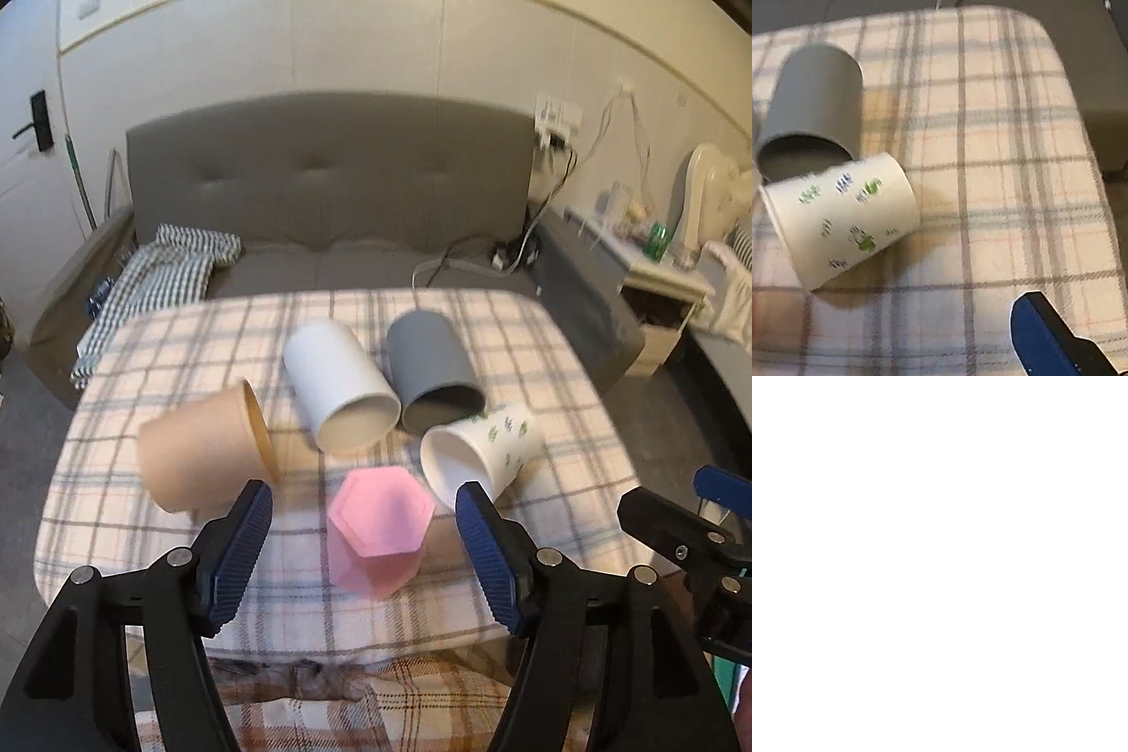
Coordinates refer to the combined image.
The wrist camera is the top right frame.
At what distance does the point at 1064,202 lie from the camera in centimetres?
29.0

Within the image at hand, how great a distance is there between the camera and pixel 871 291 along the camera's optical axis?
260 mm

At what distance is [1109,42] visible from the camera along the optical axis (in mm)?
700

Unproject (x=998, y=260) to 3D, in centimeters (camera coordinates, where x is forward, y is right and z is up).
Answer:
(26.9, 3.9, -4.6)

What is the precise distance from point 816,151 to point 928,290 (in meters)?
0.12

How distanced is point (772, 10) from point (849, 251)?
0.79 meters

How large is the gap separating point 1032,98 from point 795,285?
0.786ft

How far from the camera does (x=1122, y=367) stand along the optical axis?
22.3 centimetres

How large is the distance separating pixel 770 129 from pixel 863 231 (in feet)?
0.31

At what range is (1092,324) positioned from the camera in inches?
9.47

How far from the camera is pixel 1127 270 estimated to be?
77.9 cm

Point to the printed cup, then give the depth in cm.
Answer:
[847,219], 22.9 cm

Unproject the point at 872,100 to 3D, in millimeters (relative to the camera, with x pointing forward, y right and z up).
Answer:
(357, -57, 76)

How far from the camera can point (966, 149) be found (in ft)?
1.05

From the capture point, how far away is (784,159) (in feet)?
0.95

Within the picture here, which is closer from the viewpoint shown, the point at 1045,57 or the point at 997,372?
the point at 997,372

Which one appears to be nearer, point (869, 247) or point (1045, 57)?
point (869, 247)

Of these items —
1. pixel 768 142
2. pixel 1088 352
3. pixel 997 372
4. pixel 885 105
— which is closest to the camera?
pixel 1088 352
